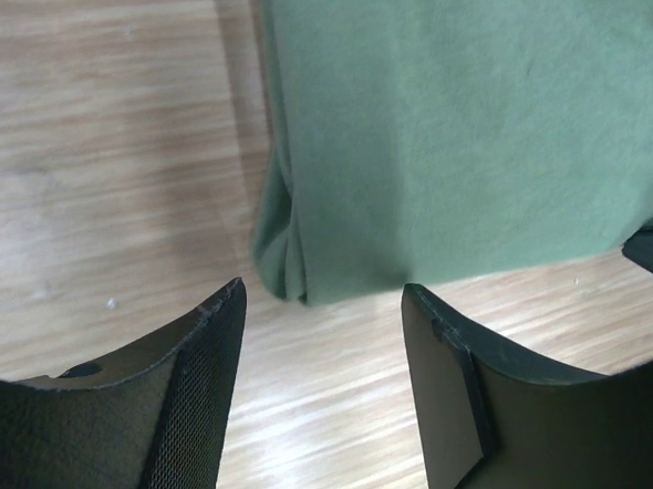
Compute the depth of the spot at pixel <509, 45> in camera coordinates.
~15.3 centimetres
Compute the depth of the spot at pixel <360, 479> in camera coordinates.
~21.3 centimetres
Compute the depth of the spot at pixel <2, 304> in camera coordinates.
~13.5 centimetres
